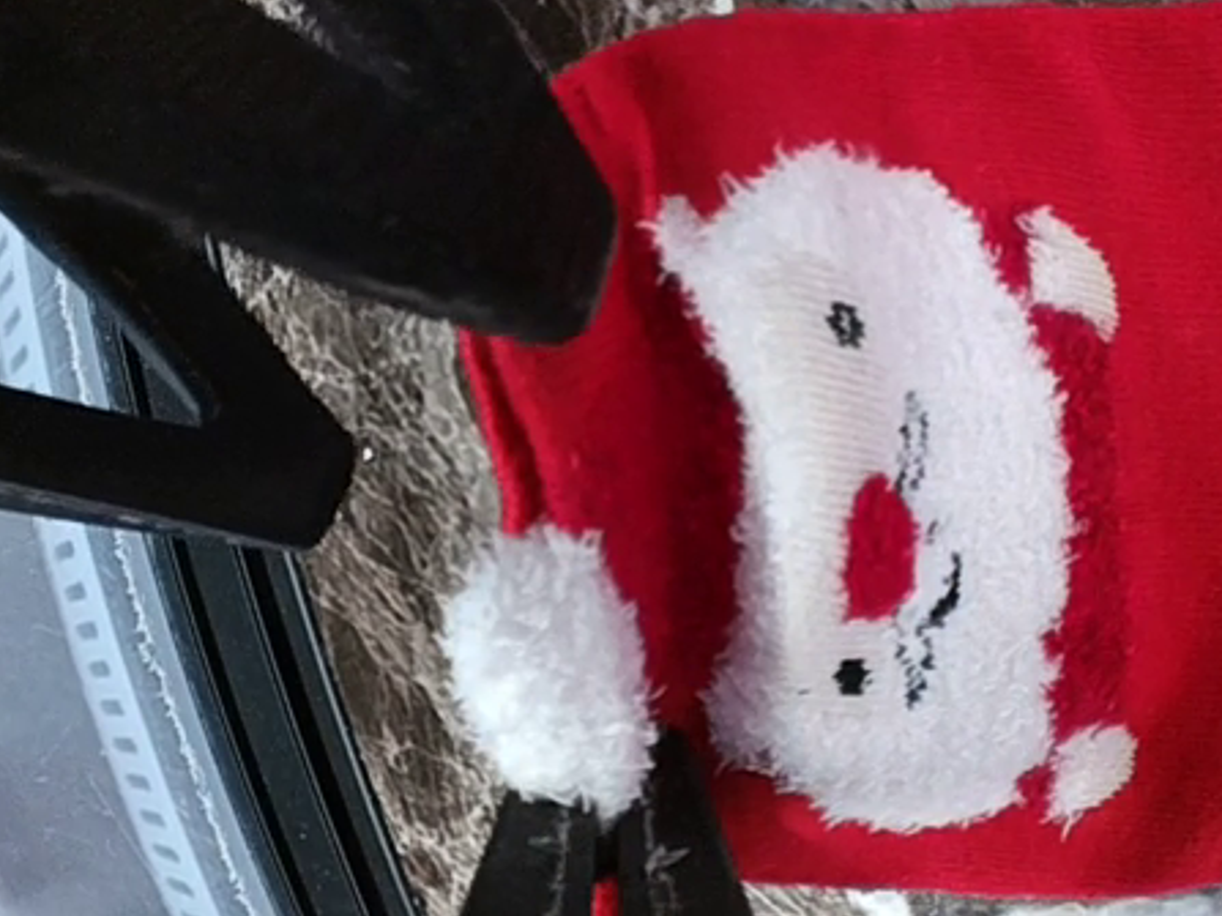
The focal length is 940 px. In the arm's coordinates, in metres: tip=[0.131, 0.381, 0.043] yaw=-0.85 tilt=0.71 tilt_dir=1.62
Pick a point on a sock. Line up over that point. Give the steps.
Sock: at (1010, 458)
Spot straight below the gripper: (767, 659)
Offset right in the image ≈ 0.028 m
Offset up in the image ≈ 0.029 m
Image right, in the arm's axes = (cos(yaw), sin(yaw)) = (cos(-0.85), sin(-0.85)) = (0.660, -0.751)
Image up, in the arm's axes = (-sin(yaw), cos(yaw)) = (0.751, 0.660)
Move = offset right × image right + offset up × image up = 0.028 × (0.660, -0.751) + 0.029 × (0.751, 0.660) = (0.040, -0.002) m
New position = tip + move = (0.131, 0.381) + (0.040, -0.002) = (0.171, 0.379) m
Distance to move = √(0.040² + (-0.002)²) = 0.040 m
Lined up before the move (within 0.02 m)? 0.040 ≥ 0.02, so no
